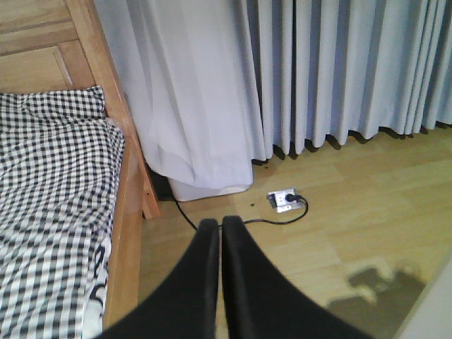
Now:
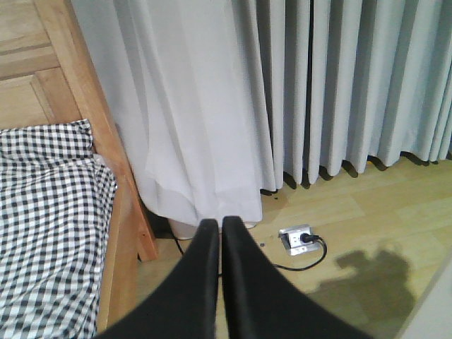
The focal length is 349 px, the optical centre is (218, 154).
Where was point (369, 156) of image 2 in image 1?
[350, 131]
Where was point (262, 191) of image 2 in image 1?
[253, 160]
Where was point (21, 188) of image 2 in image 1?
[47, 138]
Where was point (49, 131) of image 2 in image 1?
[68, 95]
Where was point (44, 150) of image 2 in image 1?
[64, 110]
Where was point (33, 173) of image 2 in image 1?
[56, 127]
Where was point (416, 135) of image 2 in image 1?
[393, 112]
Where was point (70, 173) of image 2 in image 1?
[88, 127]
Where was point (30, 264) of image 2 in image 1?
[58, 190]
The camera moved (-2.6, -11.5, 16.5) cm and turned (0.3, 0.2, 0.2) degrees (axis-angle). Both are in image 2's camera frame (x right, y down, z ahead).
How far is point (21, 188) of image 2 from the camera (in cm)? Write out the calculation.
In image 1: (47, 138)
Lens distortion: small
With the camera's turn undone = (47, 138) rotated by (-0.3, -0.2, -0.2) degrees = (45, 140)
Shift in y = 140 - 188 = -48 px
Pixels from centre = 140 - 154 = -14 px
Depth = (focal length * move down - pixels from centre * move ahead) / shift = (349 * (-11.5) - (-14) * 16.5) / (-48) = (-4013.5 - (-231)) / (-48) = -3782.5 / (-48) = 78.8 cm
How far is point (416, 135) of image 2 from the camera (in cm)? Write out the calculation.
In image 1: (393, 112)
Lens distortion: small
With the camera's turn undone = (393, 112) rotated by (-0.3, -0.2, -0.2) degrees = (391, 113)
Shift in x = 391 - 416 = -25 px
Pixels from centre = 391 - 218 = 173 px
Depth = (focal length * move right - pixels from centre * move ahead) / shift = (349 * (-2.6) - 173 * 16.5) / (-25) = (-907.4 - 2854.5) / (-25) = -3761.9 / (-25) = 150.5 cm
